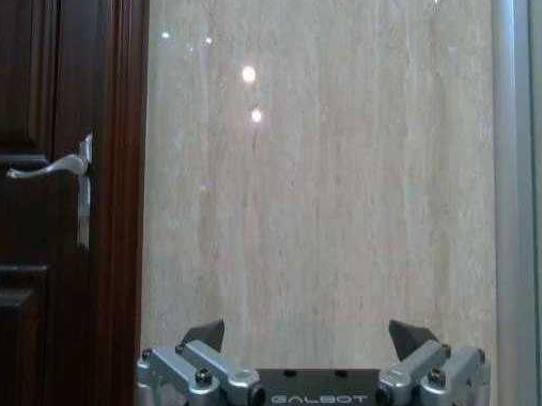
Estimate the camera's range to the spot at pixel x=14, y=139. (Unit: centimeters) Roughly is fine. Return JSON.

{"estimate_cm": 60}

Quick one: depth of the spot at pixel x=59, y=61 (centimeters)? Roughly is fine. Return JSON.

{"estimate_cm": 61}

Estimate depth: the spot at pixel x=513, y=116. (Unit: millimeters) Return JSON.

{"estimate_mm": 469}

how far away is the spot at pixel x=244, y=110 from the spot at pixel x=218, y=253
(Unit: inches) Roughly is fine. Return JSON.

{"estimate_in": 6}

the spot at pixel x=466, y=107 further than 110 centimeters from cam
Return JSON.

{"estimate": false}

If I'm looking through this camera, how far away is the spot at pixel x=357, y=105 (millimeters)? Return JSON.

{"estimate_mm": 505}

